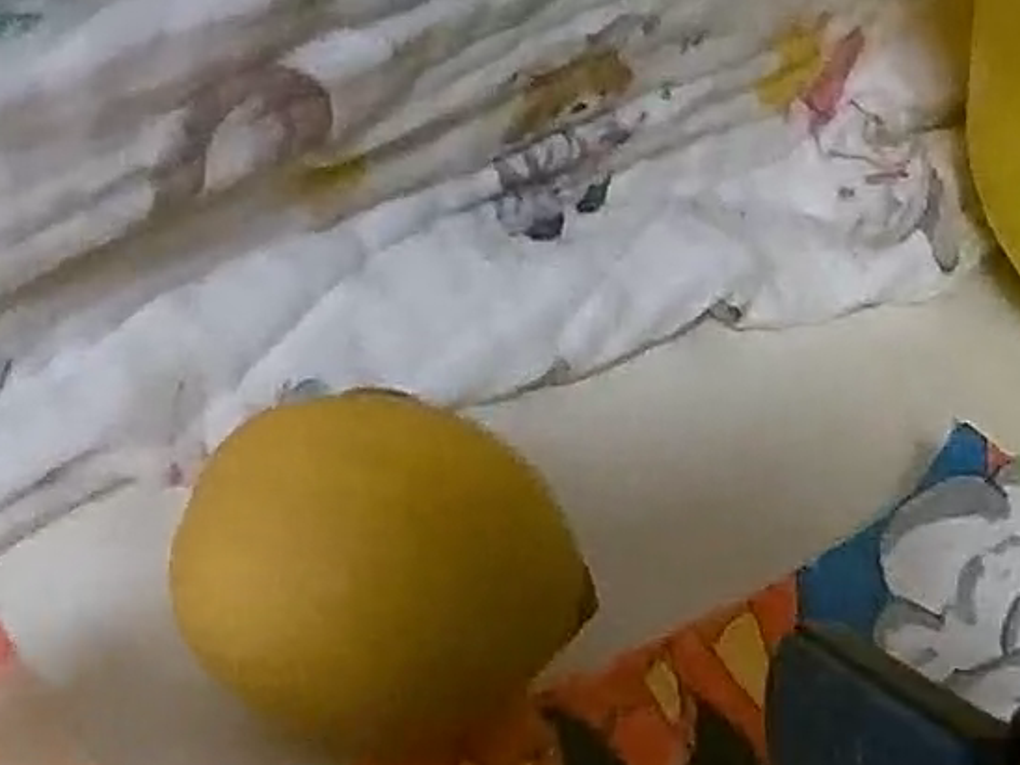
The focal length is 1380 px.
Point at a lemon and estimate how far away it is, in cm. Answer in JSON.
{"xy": [376, 568], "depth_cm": 19.5}
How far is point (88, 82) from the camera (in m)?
0.212
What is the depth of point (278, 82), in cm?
23.3
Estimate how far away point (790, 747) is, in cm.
12.8
